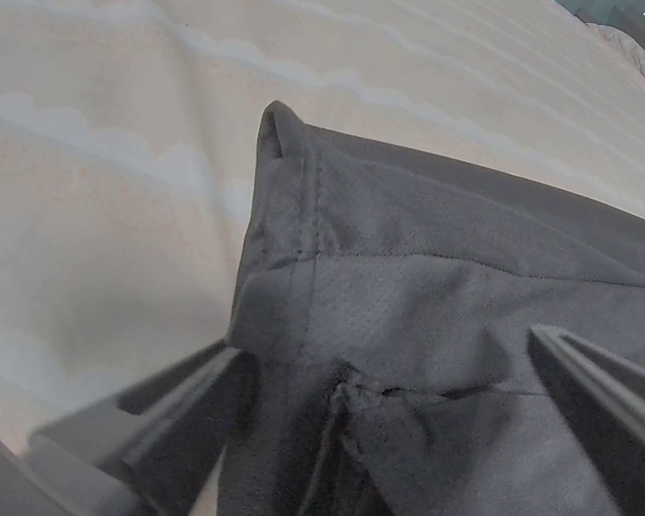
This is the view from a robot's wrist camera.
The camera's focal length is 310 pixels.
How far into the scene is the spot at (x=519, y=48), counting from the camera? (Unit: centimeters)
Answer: 26.0 centimetres.
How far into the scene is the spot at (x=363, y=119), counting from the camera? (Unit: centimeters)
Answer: 13.9 centimetres.
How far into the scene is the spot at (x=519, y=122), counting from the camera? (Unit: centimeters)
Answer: 18.3 centimetres.
